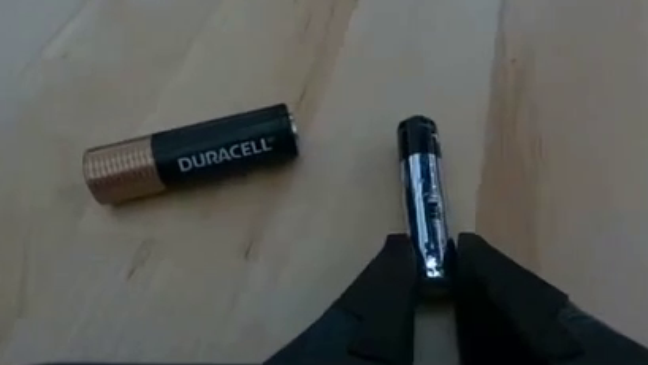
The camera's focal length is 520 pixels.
the black-and-copper battery at column 192, row 154 distance from lens	4 inches
depth reading for the slim silvery-and-dark battery at column 422, row 181	4 inches
depth reading for the surface at column 331, row 313	3 inches
the surface at column 119, row 92 depth	5 inches
